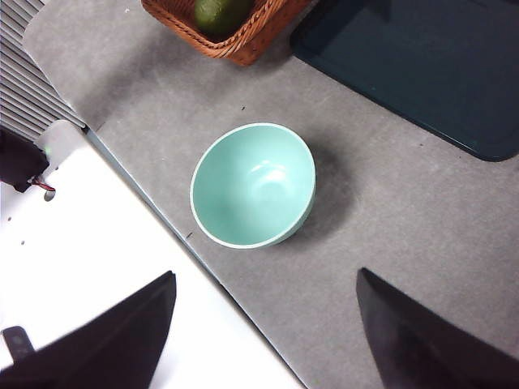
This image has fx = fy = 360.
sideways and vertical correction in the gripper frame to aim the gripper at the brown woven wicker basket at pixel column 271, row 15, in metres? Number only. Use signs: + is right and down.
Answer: (0.005, -0.106)
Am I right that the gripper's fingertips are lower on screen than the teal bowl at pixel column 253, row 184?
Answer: yes
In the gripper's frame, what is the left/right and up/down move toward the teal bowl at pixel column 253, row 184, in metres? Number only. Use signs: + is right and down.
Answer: (-0.014, 0.057)
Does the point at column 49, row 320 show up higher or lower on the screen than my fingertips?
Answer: lower
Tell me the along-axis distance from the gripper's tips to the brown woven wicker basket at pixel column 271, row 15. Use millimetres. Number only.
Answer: 316
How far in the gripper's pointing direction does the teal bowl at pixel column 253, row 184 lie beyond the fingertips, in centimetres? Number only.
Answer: 25.6
